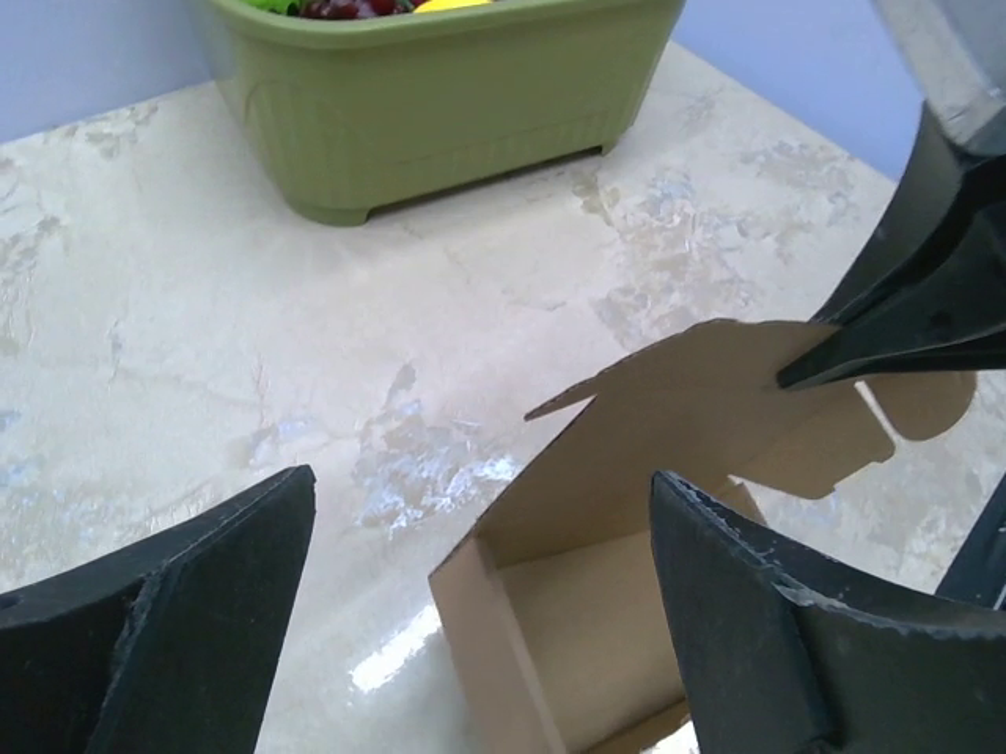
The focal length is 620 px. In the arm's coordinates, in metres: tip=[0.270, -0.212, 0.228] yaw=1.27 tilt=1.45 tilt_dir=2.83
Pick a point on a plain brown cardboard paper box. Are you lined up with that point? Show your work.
Plain brown cardboard paper box: pixel (546, 596)
Going straight down, the gripper lands at: (456, 619)
Gap right in the image ≈ 0.045 m
Gap up in the image ≈ 0.022 m
Image right, in the arm's axes = (cos(yaw), sin(yaw)) = (cos(1.27), sin(1.27)) = (0.296, 0.955)
Image up, in the arm's axes = (-sin(yaw), cos(yaw)) = (-0.955, 0.296)
Move = gap right * image right + gap up * image up = 0.045 * (0.296, 0.955) + 0.022 * (-0.955, 0.296) = (-0.008, 0.049) m
New position = tip + move = (0.270, -0.212) + (-0.008, 0.049) = (0.262, -0.163) m
Length of the move = sqrt((-0.008)^2 + 0.049^2) = 0.050 m
Lined up (within 0.02 m)? 0.050 >= 0.02, so no
